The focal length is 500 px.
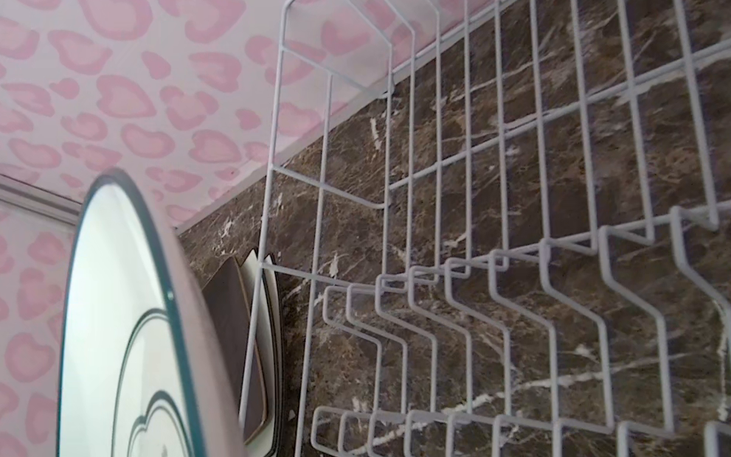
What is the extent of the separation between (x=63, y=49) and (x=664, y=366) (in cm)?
57.6

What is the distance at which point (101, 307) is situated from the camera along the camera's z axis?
0.16 m

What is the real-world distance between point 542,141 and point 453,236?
0.09m

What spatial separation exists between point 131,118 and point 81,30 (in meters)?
0.13

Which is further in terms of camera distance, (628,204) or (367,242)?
(367,242)

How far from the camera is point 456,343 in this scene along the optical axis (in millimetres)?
378

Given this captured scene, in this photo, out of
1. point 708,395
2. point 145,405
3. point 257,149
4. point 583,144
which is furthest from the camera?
point 257,149

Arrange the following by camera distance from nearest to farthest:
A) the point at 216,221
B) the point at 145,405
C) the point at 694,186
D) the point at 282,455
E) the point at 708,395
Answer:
1. the point at 145,405
2. the point at 708,395
3. the point at 694,186
4. the point at 282,455
5. the point at 216,221

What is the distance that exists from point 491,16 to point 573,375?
0.28 m

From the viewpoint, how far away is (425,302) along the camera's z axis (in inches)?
16.03

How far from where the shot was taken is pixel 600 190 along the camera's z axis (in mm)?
350

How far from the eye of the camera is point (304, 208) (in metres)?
0.56

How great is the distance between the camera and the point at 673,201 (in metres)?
0.32

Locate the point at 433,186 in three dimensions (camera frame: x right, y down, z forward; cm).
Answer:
(5.1, -3.0, 44.1)

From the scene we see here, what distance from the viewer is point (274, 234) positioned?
1.909 feet

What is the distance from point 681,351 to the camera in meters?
0.29

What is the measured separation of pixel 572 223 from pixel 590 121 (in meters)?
0.07

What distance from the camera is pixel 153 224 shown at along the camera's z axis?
86mm

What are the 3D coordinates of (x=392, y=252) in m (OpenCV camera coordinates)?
(0.019, 0.022, 0.449)

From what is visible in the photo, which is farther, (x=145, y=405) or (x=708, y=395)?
(x=708, y=395)

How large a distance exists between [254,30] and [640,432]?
0.43m

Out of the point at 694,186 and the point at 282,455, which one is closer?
the point at 694,186

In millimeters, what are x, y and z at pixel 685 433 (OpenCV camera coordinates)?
(154, 97, 281)
